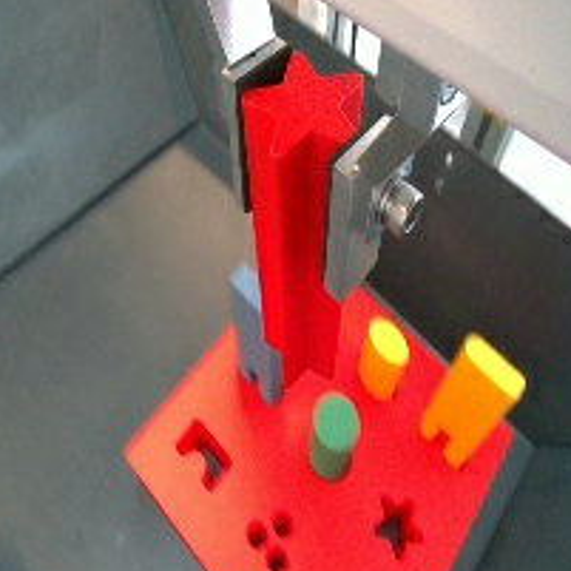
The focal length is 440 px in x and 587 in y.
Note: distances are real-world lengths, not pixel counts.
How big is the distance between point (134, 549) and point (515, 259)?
369mm

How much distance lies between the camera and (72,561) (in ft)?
1.17

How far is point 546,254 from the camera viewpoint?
0.35 metres

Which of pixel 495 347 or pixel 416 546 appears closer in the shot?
pixel 416 546

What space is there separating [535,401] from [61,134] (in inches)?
21.21

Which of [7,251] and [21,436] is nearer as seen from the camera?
[21,436]

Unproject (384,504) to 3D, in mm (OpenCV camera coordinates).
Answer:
(80, 132, 349)

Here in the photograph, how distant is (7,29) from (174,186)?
0.21 m

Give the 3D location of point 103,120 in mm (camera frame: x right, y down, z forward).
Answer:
(-217, -147, 531)

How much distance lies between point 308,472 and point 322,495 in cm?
1.7

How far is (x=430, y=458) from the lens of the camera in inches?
14.09

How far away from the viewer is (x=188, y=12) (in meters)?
0.52

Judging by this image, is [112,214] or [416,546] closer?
[416,546]

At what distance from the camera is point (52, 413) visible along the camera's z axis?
1.354 ft

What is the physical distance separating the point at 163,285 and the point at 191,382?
0.432 ft

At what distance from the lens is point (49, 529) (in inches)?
14.47

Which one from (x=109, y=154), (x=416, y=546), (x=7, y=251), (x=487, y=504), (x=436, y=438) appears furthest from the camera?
(x=109, y=154)

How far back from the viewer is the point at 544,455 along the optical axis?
40.1cm

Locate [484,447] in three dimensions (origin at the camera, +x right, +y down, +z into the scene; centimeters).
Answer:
(16.5, 10.1, 36.4)

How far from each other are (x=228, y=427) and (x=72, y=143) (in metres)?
0.33

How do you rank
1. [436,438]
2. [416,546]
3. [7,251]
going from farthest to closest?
[7,251], [436,438], [416,546]

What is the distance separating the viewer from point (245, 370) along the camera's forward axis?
37.0 cm

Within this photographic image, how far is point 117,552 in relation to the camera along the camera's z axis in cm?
36.2
